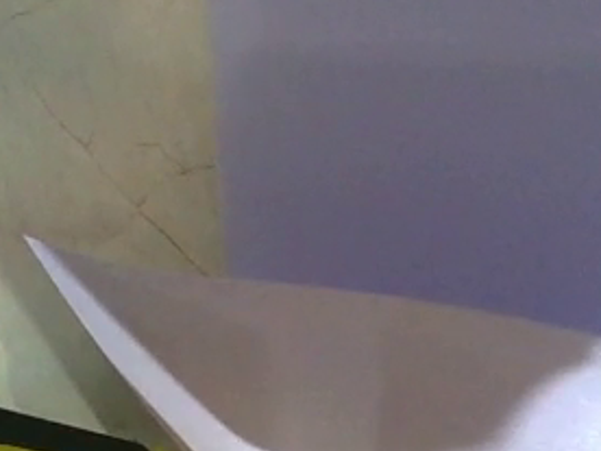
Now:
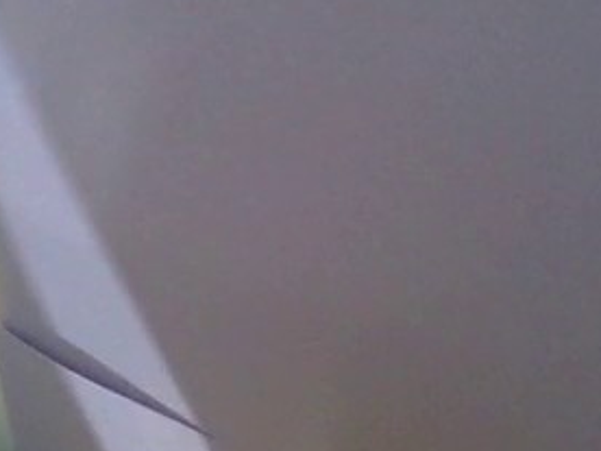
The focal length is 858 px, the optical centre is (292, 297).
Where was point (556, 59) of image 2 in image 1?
out of view
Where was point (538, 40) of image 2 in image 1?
out of view
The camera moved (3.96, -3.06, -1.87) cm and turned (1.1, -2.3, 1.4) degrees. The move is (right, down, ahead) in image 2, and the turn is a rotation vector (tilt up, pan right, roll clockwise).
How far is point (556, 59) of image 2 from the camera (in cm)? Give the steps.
Same point in image 1: out of view, so can't triangulate
Estimated depth ≈ 5.6 cm
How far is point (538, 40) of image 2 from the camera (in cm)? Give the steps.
Same point in image 1: out of view, so can't triangulate
Estimated depth ≈ 5.7 cm
